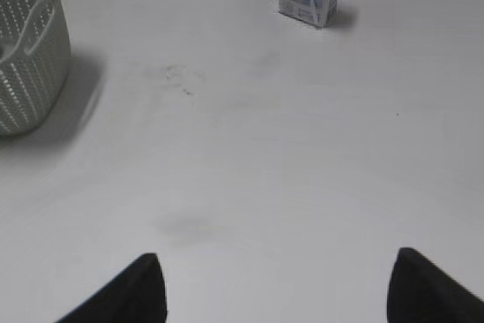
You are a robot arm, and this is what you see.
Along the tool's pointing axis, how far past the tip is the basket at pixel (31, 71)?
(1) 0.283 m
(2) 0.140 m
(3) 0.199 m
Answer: 1
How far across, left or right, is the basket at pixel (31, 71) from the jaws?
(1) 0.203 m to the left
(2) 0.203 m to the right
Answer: 1
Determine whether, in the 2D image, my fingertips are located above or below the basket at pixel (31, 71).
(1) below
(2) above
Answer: 1
